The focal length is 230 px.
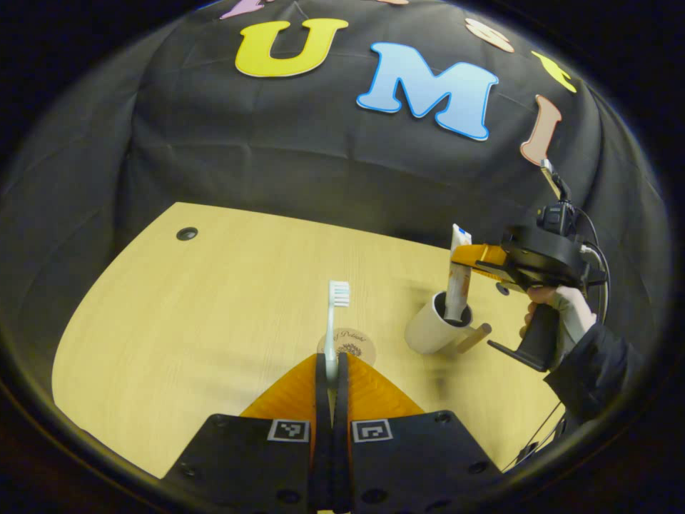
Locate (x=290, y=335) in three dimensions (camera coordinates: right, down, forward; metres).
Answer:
(-0.083, 0.143, 0.335)

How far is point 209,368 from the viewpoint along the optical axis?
0.813 ft

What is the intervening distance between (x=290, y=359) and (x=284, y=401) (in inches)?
9.75

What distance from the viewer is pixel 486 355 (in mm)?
374

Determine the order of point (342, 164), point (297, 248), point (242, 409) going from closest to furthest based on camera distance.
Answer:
point (242, 409) < point (297, 248) < point (342, 164)

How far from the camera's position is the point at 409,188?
68.5 centimetres

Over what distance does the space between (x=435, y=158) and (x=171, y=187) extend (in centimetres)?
96.1

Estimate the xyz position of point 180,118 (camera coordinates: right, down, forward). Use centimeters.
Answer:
(-56.5, -56.7, 49.0)

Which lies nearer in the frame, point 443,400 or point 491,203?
point 443,400

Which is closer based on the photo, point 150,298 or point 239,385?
point 239,385

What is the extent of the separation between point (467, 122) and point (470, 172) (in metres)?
0.195

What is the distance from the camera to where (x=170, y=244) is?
16.29 inches

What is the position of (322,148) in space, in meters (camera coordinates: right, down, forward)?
(-0.059, -0.382, 0.627)

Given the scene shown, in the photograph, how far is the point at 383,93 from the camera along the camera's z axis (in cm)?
50.3

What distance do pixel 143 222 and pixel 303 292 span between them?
36.93 inches

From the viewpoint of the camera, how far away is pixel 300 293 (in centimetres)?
41.1

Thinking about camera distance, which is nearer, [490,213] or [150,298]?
[150,298]

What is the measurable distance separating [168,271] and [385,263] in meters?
0.492

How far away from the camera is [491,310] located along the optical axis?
19.51 inches

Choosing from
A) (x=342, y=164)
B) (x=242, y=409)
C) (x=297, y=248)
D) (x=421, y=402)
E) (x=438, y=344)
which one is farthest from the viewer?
(x=342, y=164)

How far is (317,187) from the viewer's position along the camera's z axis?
0.709 m

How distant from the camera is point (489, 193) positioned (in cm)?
63.8

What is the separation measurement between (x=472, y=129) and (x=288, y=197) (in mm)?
673
